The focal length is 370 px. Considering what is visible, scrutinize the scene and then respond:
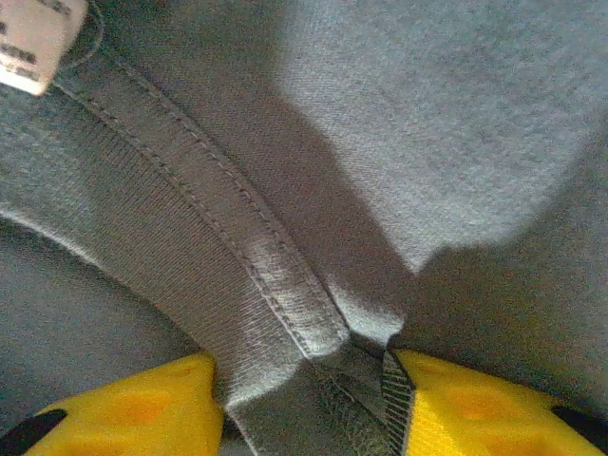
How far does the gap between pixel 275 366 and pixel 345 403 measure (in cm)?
2.0

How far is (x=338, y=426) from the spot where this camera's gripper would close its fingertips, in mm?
15

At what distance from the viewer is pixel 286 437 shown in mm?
82

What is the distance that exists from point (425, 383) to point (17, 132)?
8.9cm

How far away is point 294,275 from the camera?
0.078 metres

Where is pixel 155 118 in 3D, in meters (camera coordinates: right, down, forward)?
(-0.027, -0.021, 0.070)

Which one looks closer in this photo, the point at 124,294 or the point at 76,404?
the point at 76,404

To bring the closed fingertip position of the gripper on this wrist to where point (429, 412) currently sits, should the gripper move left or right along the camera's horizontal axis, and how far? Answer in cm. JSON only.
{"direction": "right", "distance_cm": 2.2}

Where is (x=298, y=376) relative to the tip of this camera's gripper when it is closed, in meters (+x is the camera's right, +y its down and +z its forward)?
(-0.002, -0.003, -0.012)

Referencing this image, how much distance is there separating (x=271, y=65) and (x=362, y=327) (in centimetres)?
5.6

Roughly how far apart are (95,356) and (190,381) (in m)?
0.031

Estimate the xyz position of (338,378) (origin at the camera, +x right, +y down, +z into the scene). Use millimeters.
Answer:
(9, 34, 84)

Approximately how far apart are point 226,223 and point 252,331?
0.074ft

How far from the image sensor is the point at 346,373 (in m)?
0.081

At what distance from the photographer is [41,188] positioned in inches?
2.77

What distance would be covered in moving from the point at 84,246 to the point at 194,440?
0.146 ft

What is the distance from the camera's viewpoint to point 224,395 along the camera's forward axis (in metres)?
0.076

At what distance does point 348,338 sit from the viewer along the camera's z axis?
0.269 ft

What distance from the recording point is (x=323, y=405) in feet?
0.276

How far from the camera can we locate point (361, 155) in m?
0.069

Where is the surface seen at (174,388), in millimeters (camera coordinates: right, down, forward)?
(-24, 31, 72)

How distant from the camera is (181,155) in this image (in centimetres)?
7.1

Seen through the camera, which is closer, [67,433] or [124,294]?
[67,433]
